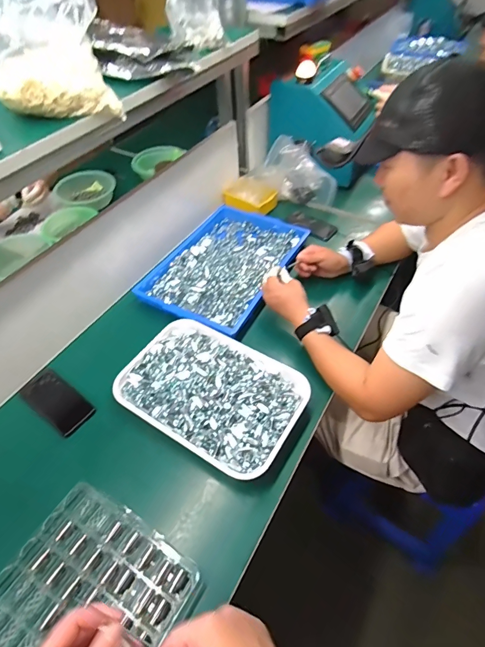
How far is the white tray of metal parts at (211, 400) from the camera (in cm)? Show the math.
Opposite edges: (139, 352), (285, 440)
Physical size ≈ 34.1 cm
Size in pixels = sqrt((285 - 139)^2 + (440 - 352)^2) = 170 px
Focal length ≈ 380 px
Distance from the camera = focal length * physical size / size in pixels = 380 * 34.1 / 170 = 76.2 cm
